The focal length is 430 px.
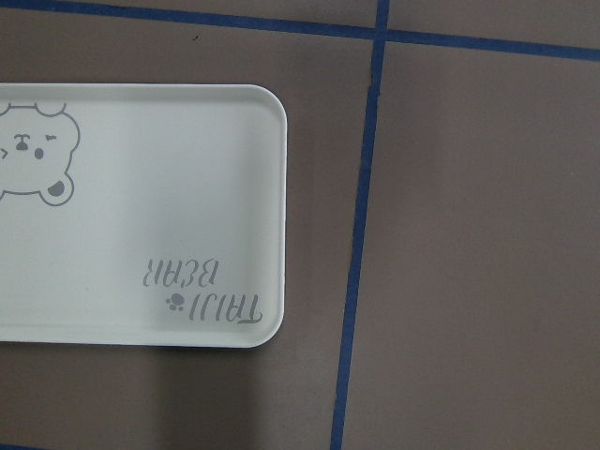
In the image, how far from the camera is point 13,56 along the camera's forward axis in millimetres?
381

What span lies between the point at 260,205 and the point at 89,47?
0.672ft

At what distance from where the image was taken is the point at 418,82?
0.374 meters

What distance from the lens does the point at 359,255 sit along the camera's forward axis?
376mm

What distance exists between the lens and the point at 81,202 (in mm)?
380

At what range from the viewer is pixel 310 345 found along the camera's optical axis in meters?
0.378

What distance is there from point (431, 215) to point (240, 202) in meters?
0.166

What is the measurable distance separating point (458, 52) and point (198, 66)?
0.225 m

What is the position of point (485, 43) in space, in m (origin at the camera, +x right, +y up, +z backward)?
(0.158, 0.155, -0.372)

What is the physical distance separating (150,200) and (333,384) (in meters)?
0.227

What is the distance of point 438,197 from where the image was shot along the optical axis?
374 mm

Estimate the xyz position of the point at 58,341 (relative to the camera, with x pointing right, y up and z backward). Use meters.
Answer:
(-0.211, -0.103, -0.377)

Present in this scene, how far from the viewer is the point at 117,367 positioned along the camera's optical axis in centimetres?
38.2

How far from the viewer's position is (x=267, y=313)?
37.6 cm

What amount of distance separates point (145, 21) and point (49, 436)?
378 mm

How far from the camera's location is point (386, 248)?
376 millimetres

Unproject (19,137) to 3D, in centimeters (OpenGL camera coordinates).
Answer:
(-24.8, 7.6, -38.0)

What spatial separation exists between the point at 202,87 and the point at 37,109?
0.147m
